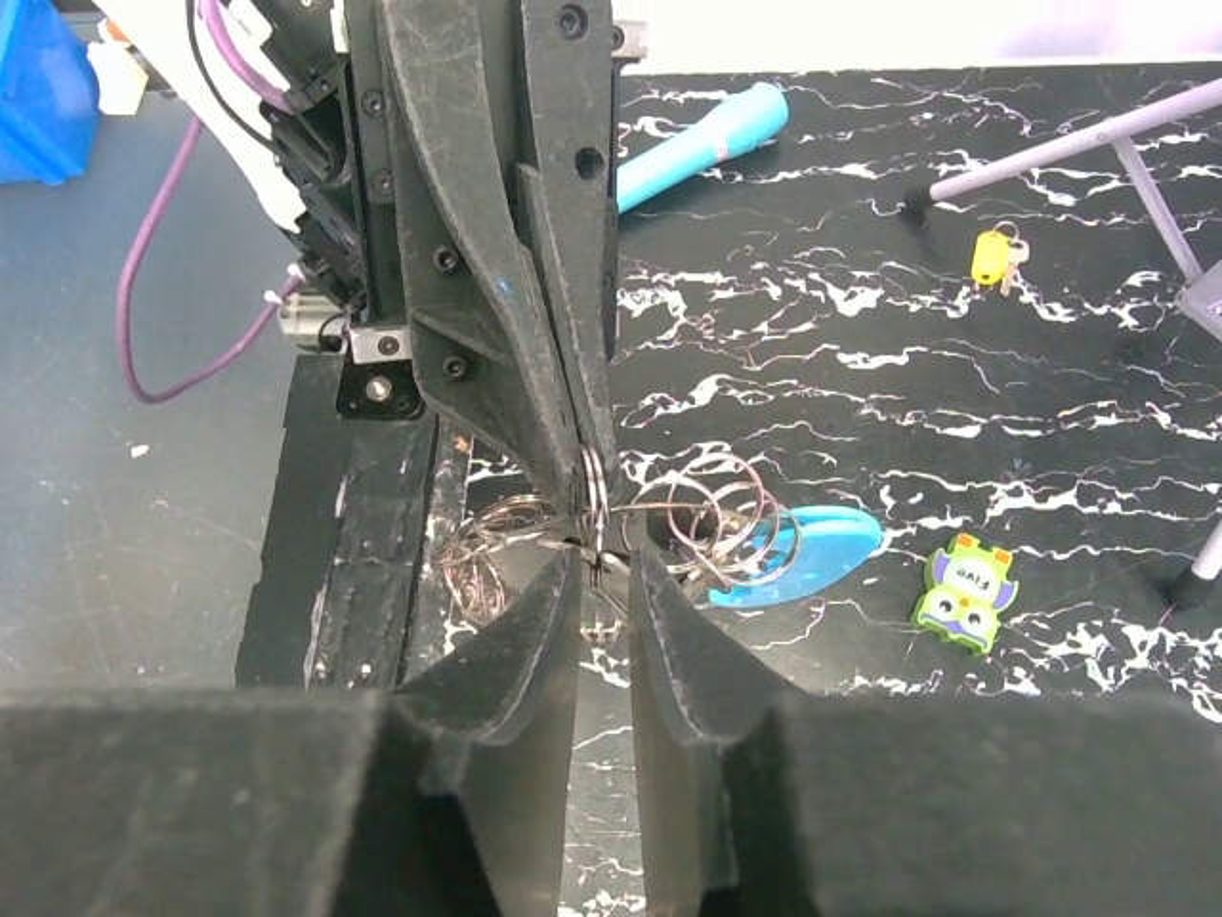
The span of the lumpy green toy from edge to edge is 5.3 centimetres.
